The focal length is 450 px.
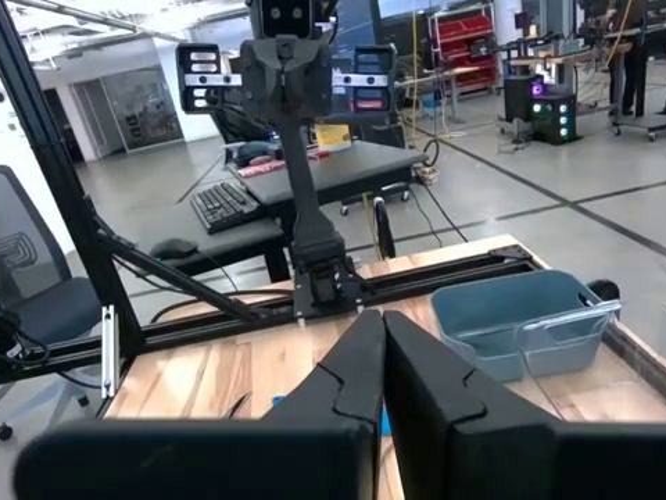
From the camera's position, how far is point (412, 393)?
0.074 m

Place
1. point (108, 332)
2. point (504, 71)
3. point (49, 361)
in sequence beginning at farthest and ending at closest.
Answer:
point (504, 71), point (49, 361), point (108, 332)

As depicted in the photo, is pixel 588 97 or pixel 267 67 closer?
pixel 267 67

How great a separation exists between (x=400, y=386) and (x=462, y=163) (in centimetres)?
515.6

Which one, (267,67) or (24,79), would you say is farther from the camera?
(24,79)

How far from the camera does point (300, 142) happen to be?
749 mm

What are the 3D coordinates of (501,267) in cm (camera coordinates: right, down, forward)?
(30.9, 3.2, 82.0)

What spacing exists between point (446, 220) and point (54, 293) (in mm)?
2603

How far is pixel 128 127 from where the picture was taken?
5.545 meters

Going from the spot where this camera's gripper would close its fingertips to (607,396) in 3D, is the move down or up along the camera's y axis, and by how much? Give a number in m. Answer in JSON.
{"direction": "down", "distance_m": 0.153}

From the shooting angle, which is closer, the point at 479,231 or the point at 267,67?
the point at 267,67

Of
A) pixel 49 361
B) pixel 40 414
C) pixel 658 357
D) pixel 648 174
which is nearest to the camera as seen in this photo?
pixel 658 357

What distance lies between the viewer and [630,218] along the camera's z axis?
113.51 inches

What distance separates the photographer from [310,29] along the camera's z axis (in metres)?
0.389

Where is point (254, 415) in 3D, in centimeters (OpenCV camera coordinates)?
(-10.6, 22.5, 61.0)

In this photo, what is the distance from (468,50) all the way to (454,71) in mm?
340

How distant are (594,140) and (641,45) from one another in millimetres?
1009

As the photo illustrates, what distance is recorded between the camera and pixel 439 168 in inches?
193.56

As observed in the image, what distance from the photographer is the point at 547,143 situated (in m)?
4.913

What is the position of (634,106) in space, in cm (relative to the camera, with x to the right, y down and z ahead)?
(327.2, -155.7, 479.5)

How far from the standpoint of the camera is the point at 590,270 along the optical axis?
2426 millimetres

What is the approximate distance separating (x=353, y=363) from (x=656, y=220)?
135.05 inches

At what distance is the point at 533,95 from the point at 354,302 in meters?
5.125

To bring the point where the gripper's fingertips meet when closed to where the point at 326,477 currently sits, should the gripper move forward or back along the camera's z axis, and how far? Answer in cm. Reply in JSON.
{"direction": "back", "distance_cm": 7.4}

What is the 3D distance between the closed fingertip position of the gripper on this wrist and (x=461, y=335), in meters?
0.599

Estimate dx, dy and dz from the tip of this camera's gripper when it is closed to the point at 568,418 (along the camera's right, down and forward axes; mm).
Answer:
(253, 171, 390)

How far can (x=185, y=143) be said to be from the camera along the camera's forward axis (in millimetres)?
5788
